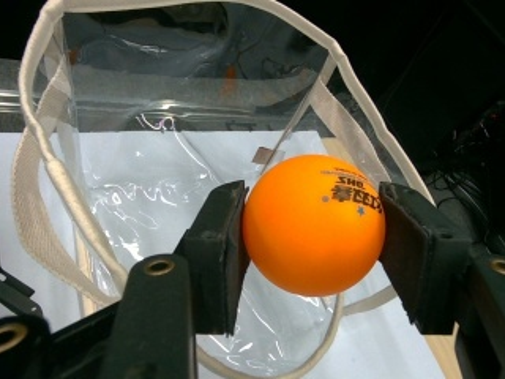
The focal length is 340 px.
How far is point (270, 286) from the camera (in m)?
0.371
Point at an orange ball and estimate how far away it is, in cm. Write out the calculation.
Pixel: (313, 217)
Opposite edges: (243, 225), (384, 225)
Size in pixels = 384 - 243 = 141 px
True size: about 3.7 cm
Depth = focal length * true size / size in pixels = 340 * 3.7 / 141 = 8.9 cm
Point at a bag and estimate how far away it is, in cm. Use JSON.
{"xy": [180, 92], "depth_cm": 33.3}
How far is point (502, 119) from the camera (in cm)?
160.9
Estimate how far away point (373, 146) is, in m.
0.284
